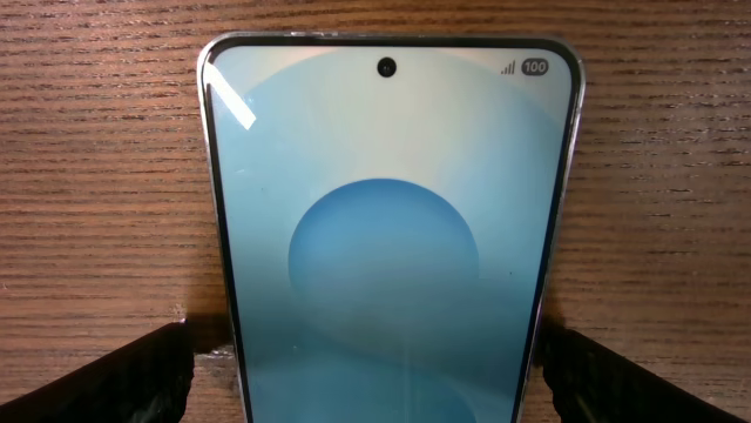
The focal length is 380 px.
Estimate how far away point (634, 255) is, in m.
0.089
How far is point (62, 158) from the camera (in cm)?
8.5
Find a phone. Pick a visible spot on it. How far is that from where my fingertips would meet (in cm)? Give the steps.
Where the fingertips would meet: at (372, 347), depth ≈ 9.5 cm
Phone: at (390, 140), depth ≈ 7.5 cm
Ahead = object depth - fingertip depth = 7.5 - 9.5 = -2.0 cm
Right of the fingertips ≈ 0.4 cm
Down from the fingertips ≈ -4.8 cm
Distance = sqrt(ahead^2 + right^2 + down^2) = sqrt((-2.0)^2 + 0.4^2 + (-4.8)^2) = 5.2 cm
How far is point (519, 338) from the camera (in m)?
0.089
